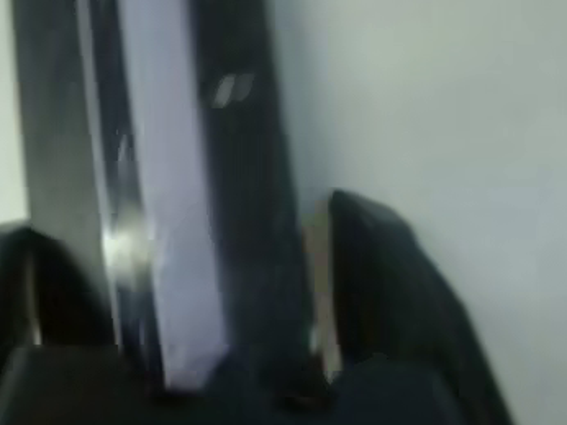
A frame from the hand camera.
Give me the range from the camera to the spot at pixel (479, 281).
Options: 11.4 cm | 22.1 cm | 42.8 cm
11.4 cm

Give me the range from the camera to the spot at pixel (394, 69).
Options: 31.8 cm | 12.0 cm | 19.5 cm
12.0 cm

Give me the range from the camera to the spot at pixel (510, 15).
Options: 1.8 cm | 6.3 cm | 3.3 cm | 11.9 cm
11.9 cm

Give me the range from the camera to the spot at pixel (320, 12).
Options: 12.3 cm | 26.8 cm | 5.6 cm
12.3 cm

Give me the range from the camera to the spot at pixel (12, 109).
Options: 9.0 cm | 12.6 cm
12.6 cm

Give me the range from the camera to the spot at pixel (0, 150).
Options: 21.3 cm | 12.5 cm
12.5 cm

